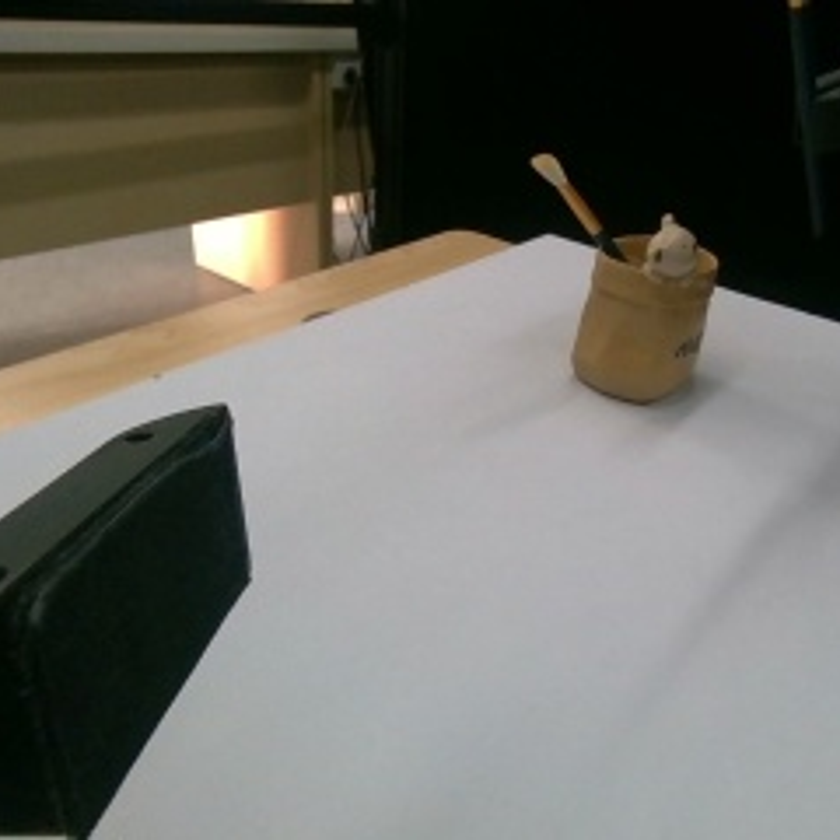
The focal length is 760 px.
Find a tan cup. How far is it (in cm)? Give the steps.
Location: (642, 327)
Edge pixels: (587, 306), (703, 334)
Apparent size = √((703 − 587)² + (334 − 306)²) = 119 px
Actual size ≈ 6.9 cm
Depth = focal length × actual size ÷ apparent size = 760 × 6.9 ÷ 119 = 44.1 cm
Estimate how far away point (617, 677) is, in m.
0.27
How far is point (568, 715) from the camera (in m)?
0.26
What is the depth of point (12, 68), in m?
1.30
